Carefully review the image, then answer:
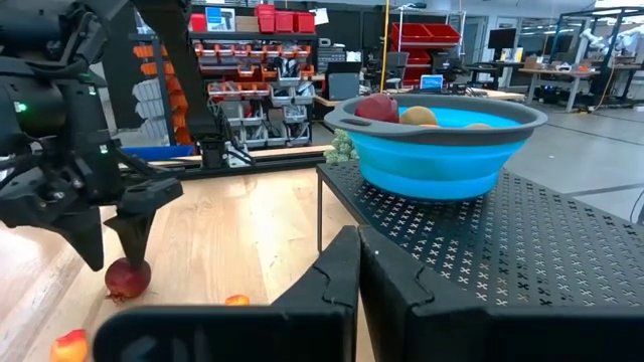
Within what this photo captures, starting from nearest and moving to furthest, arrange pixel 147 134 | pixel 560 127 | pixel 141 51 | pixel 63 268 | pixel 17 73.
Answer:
pixel 17 73, pixel 63 268, pixel 141 51, pixel 147 134, pixel 560 127

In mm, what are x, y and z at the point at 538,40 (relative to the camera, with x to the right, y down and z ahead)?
(3388, -2232, 5060)

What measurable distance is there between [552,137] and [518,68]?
1.424 m

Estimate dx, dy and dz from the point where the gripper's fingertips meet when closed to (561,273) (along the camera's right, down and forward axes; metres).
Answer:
(0.151, 0.042, 0.108)

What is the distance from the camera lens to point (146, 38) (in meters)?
2.344

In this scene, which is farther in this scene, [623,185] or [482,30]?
[482,30]

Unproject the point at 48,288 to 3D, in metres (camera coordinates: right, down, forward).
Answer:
(-0.340, 0.131, 0.399)

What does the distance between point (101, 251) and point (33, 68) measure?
8.15 inches

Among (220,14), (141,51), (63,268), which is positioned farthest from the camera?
(141,51)

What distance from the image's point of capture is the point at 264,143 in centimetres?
240.1

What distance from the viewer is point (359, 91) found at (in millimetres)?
2419

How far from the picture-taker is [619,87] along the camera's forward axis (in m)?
5.336

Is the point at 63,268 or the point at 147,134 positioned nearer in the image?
the point at 63,268

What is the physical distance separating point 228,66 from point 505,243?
231.5 centimetres

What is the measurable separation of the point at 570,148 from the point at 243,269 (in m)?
4.599

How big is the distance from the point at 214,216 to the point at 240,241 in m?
0.104

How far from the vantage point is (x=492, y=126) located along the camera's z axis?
366 millimetres

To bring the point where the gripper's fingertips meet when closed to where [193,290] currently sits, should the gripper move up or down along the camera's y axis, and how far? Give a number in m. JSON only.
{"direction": "down", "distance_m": 0.114}

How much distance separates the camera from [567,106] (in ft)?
18.023

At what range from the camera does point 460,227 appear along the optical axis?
0.272m

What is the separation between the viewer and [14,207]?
272mm

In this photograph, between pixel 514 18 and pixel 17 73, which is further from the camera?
pixel 514 18

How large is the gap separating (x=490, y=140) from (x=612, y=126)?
6290mm

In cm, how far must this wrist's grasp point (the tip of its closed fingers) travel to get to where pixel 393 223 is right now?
17.8

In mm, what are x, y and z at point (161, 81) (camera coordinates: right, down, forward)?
(-1223, -763, 2446)

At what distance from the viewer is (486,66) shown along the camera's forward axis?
475.4 cm

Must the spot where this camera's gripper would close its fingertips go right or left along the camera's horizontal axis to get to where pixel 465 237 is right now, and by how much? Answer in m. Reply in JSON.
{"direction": "right", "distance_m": 0.103}
